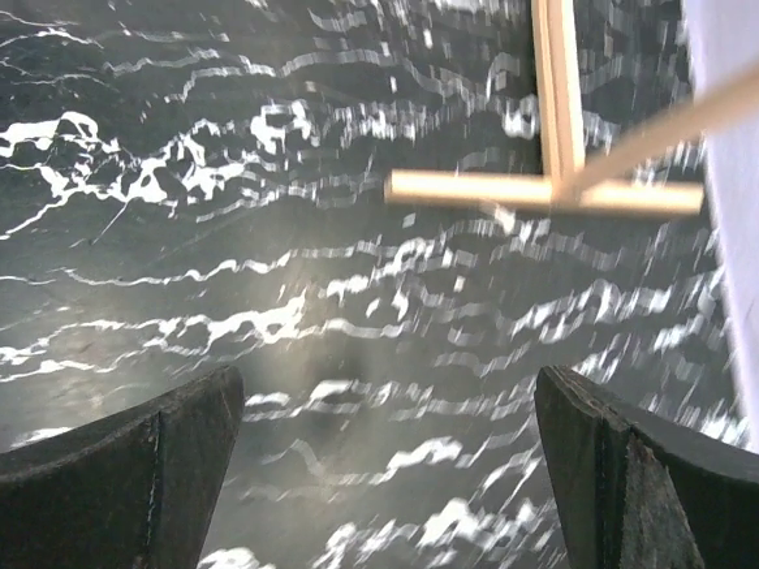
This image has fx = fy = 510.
Input: How far is the wooden stick at (435,188) in front of your fingers, counting only the gripper's forward direction?
Options: 21 cm | 10 cm | 5 cm
Output: 21 cm
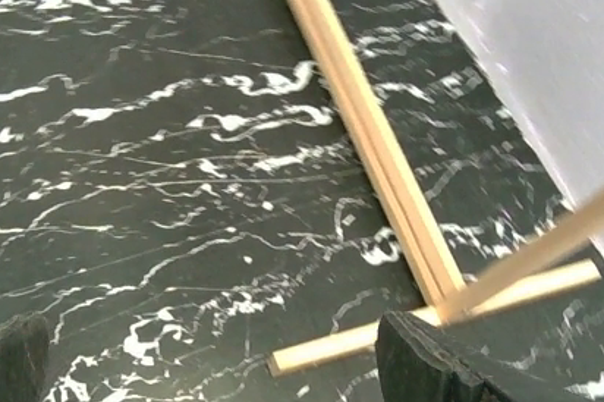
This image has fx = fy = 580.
Input: How far is the wooden stick at (392,175) in front of your fingers, counting only the gripper's forward direction?
Options: 24 cm | 17 cm
Output: 24 cm
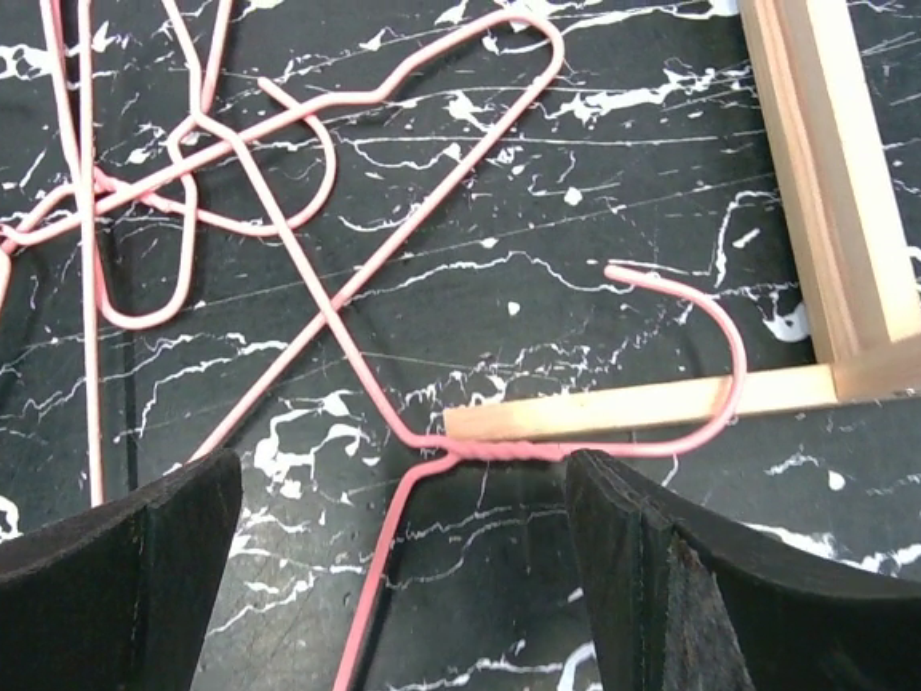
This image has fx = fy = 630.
Input: How far is the wooden rack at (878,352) in front of your fingers, counting only the gripper's forward direction?
Options: 4 cm | 2 cm
Output: 4 cm
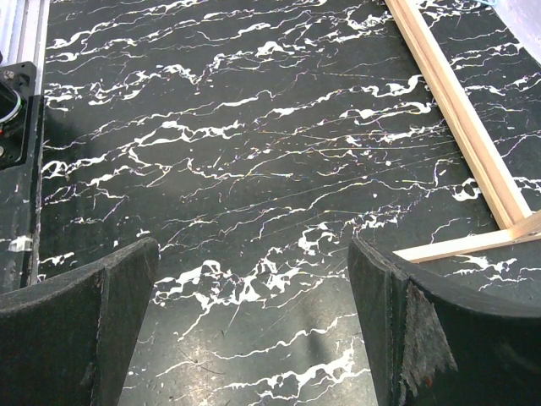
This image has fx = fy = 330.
Input: How far is the wooden stick at (508,205) in front of your fingers, counting only the gripper's forward direction?
Options: 7 cm | 27 cm | 13 cm
Output: 13 cm
